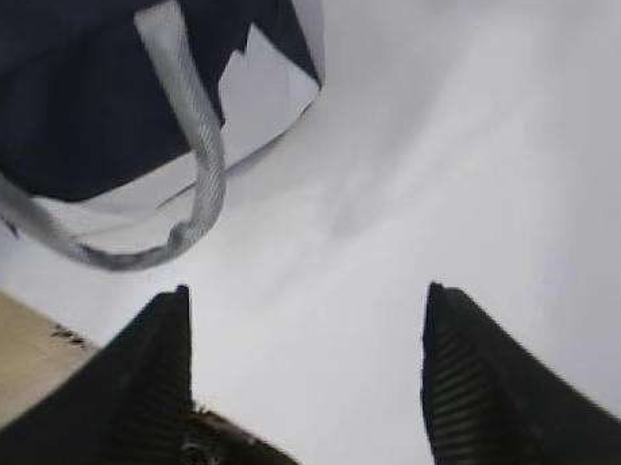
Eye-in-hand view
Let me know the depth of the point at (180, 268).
Approximately 45.8 cm.
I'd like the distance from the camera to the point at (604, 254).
Approximately 43.0 cm.
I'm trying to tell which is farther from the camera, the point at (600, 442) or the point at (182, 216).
The point at (182, 216).
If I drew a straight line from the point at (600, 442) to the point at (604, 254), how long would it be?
Approximately 38.9 cm.
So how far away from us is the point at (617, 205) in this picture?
Approximately 43.4 cm.
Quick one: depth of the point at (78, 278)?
Approximately 46.5 cm.
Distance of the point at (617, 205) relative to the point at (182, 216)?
Approximately 29.1 cm.
